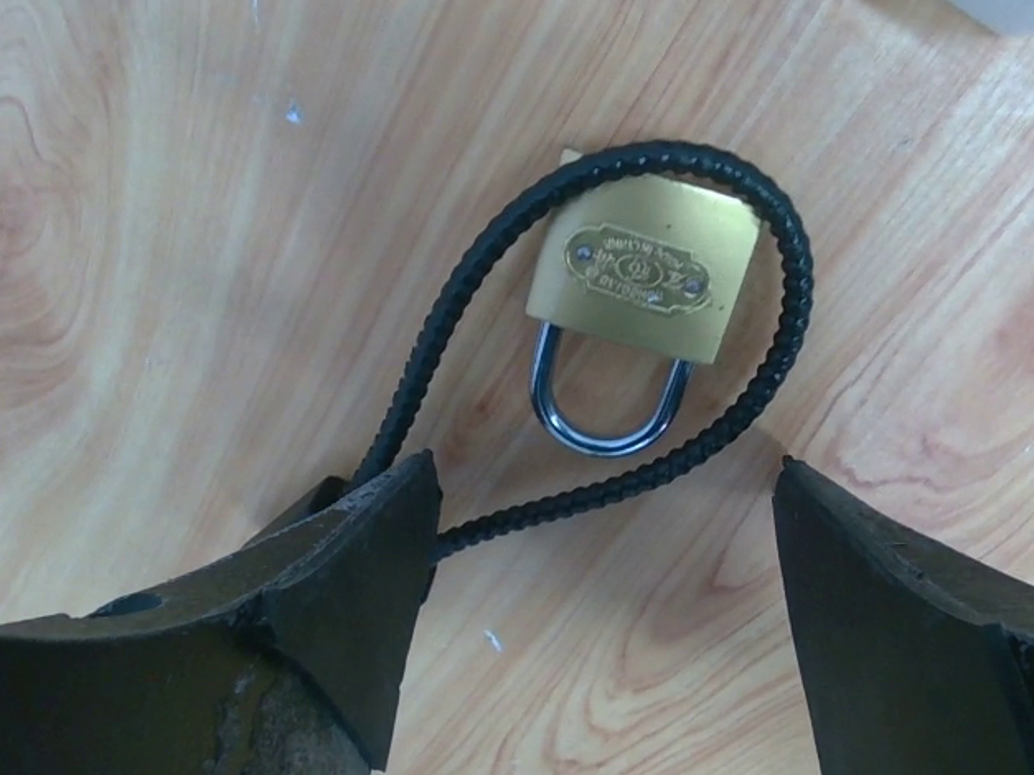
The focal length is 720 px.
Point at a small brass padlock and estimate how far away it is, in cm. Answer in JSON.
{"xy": [650, 239], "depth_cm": 12.3}
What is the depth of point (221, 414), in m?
0.16
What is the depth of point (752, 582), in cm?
16.4
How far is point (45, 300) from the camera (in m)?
0.15
